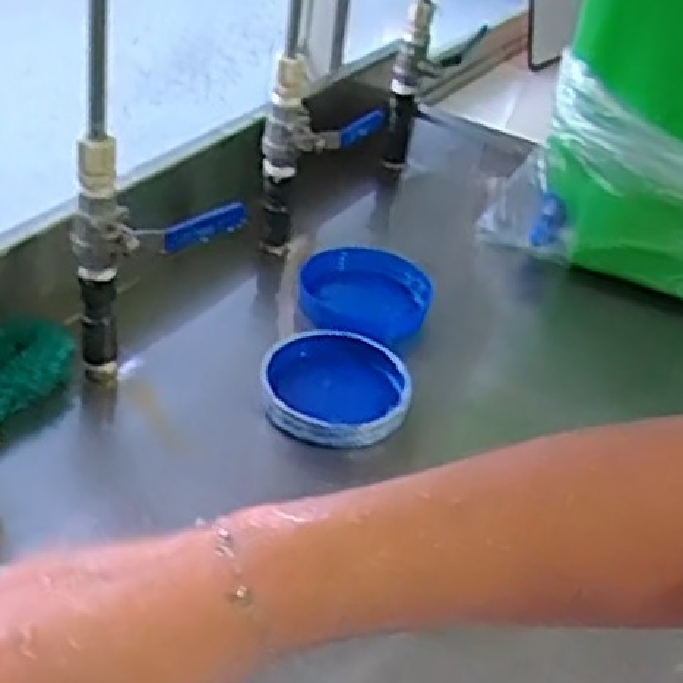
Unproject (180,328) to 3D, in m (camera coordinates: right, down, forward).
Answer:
(-0.166, -0.014, 1.031)

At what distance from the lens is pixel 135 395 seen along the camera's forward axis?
802mm

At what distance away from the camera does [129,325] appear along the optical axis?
102.0cm

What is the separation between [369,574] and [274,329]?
724 mm

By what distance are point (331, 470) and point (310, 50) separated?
2.099ft

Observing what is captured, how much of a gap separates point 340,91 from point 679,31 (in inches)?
20.15

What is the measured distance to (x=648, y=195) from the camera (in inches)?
36.24

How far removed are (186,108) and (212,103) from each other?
40 millimetres

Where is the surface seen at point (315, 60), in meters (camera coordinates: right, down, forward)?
(-0.033, -0.350, 1.222)

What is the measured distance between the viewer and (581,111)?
927 millimetres

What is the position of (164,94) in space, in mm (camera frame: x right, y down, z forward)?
(-180, -251, 999)

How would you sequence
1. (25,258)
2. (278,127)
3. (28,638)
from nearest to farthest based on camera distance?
(28,638), (25,258), (278,127)

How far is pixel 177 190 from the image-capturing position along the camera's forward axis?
0.935 meters

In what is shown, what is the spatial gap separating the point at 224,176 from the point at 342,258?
0.142 m

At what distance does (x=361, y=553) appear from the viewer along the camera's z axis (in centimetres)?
32.7

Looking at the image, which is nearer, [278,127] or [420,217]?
[278,127]

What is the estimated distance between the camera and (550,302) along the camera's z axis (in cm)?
100.3

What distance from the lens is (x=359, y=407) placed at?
80.7 centimetres

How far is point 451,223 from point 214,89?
0.311 m

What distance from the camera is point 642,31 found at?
98.3 centimetres

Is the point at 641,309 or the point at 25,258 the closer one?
the point at 25,258

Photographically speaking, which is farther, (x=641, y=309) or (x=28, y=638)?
(x=641, y=309)

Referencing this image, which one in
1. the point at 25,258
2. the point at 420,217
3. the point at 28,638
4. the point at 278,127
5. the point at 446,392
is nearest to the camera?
the point at 28,638
